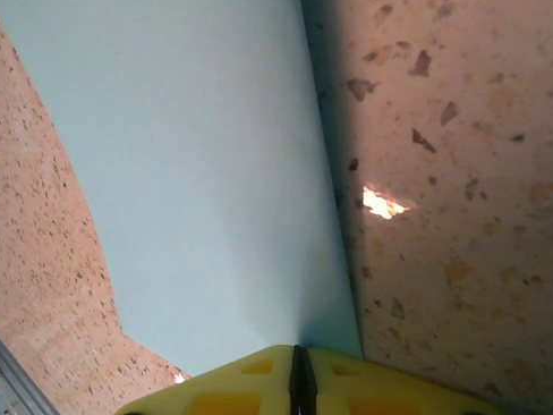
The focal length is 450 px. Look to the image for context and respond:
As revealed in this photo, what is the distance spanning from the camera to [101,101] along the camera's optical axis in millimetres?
113

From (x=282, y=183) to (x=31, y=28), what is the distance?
0.095m

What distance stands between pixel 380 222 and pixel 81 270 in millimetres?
131

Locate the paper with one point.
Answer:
[184, 118]

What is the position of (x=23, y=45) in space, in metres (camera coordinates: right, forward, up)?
(-0.075, 0.133, 0.048)

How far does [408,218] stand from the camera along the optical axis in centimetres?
6.6

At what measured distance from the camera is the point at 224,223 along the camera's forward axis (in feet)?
0.312

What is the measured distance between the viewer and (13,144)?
16.9cm

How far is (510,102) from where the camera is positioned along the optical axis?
0.051 meters

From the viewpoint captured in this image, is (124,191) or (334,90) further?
(124,191)

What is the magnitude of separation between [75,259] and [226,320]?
0.271 ft

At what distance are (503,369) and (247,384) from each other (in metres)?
0.039

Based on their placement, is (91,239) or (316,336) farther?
(91,239)

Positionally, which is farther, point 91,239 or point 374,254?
point 91,239

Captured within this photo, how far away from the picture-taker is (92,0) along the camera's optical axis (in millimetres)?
101

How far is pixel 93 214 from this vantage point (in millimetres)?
139

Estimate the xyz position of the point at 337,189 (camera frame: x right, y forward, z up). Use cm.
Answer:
(1.0, 7.3, 0.3)

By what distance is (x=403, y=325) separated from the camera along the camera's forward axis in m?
0.073
